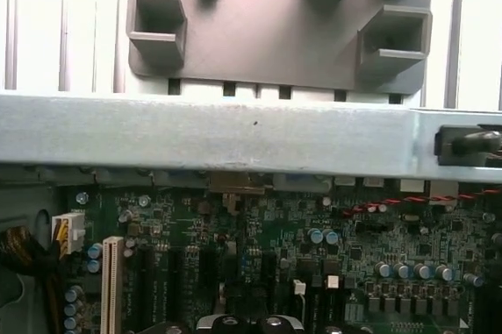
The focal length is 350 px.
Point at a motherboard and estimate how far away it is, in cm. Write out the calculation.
Pixel: (185, 254)
Endpoints: (67, 273), (483, 262)
Size in the image = sqrt((483 - 67)**2 + (273 - 262)**2) = 416 px
Real size ~ 27.9 cm
Distance from the camera = focal length * real size / size in the image = 350 * 27.9 / 416 = 23.5 cm
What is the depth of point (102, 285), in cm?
21.9
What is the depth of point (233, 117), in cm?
7.9
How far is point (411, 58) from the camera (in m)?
0.203
